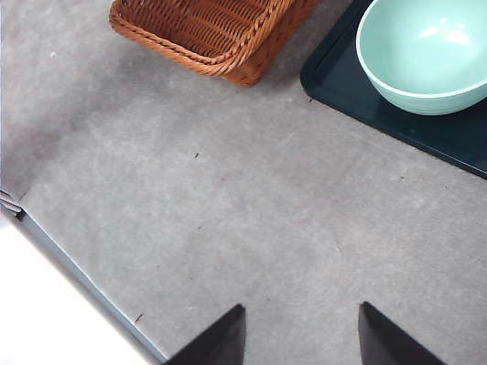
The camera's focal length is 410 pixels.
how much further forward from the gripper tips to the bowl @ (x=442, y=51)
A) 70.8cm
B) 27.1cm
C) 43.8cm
B)
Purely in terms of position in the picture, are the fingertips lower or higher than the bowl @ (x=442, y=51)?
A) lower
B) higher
A)
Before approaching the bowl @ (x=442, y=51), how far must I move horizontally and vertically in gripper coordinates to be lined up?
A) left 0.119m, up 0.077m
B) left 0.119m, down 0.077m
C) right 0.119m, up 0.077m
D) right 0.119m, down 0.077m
C)
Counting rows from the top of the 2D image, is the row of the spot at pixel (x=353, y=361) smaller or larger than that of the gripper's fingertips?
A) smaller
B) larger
B)
